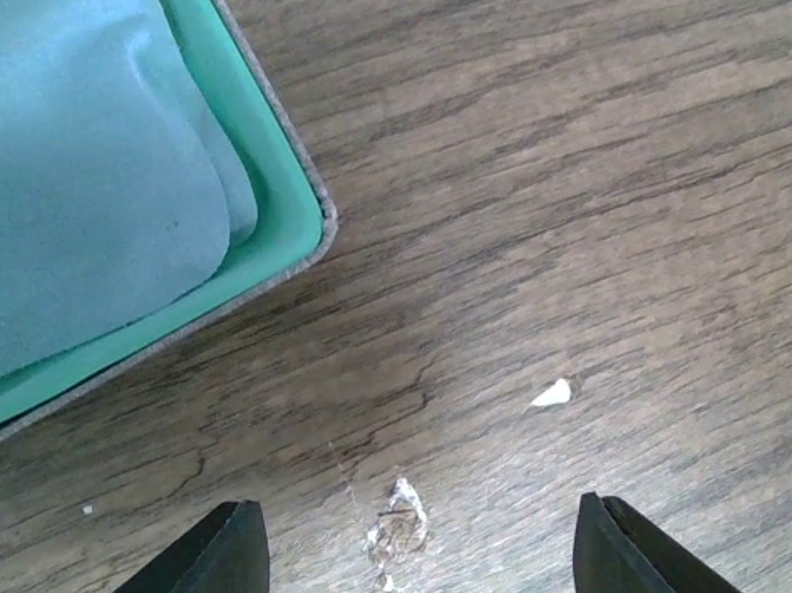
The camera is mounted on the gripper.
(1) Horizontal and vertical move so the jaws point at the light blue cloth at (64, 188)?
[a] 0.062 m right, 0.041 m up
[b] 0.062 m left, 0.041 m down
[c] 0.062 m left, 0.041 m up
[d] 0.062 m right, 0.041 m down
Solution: c
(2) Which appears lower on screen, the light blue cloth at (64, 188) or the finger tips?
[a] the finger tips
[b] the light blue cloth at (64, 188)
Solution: a
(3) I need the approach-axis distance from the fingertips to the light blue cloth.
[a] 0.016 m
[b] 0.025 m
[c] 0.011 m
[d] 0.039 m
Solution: d
